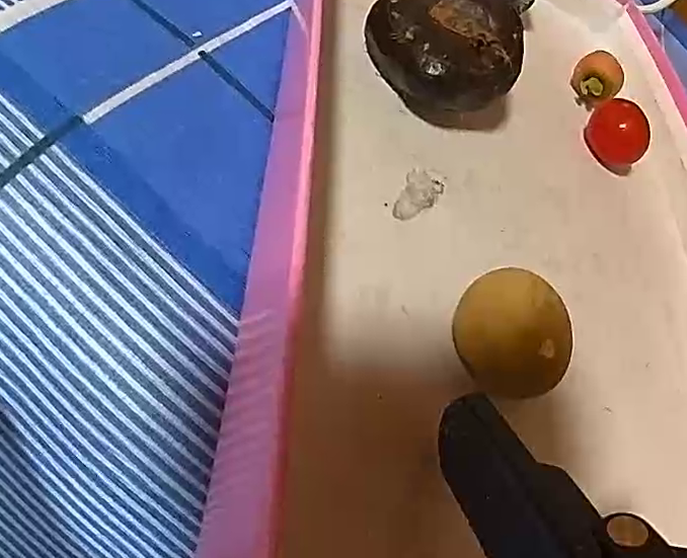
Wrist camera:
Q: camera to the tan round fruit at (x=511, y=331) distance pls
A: 128 millimeters
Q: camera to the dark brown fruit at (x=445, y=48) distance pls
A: 167 millimeters
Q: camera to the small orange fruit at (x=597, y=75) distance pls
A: 240 millimeters
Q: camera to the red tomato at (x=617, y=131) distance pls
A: 216 millimeters
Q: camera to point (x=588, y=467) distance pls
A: 149 millimeters
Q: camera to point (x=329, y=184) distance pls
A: 149 millimeters
